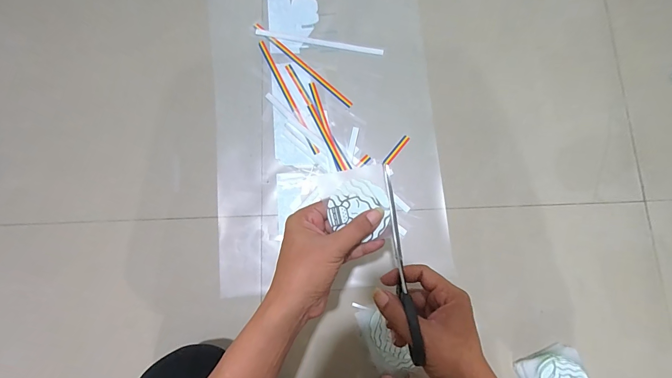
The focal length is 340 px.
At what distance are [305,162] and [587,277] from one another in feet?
1.512

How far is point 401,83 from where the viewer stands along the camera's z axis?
56.8 cm

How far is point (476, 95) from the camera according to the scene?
55.2 centimetres

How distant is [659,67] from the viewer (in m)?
0.563

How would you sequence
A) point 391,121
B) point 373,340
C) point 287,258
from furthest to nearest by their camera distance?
point 391,121
point 373,340
point 287,258

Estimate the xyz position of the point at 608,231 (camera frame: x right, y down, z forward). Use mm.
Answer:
(411, 64, 514)

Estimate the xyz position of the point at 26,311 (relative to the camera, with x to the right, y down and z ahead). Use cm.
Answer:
(-68.9, 27.3, 75.8)

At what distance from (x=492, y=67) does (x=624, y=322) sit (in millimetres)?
431

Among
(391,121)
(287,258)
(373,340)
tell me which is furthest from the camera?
(391,121)

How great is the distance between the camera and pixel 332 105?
561 mm

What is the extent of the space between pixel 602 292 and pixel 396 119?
40.1cm

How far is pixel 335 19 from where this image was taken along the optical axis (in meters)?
0.597

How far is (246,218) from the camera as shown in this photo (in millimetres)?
532

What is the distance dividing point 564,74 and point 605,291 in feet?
1.143

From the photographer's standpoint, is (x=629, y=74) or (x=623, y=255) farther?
(x=629, y=74)

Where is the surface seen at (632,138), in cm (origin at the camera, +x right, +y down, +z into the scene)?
(47.3, -8.1, 54.3)

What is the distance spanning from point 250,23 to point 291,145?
231mm

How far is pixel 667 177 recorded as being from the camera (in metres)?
0.530

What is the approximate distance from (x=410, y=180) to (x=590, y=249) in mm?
288

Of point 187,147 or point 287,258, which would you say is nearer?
point 287,258

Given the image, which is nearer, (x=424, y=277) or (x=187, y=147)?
(x=424, y=277)

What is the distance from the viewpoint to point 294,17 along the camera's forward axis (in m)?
0.593

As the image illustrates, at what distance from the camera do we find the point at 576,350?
1.548 feet
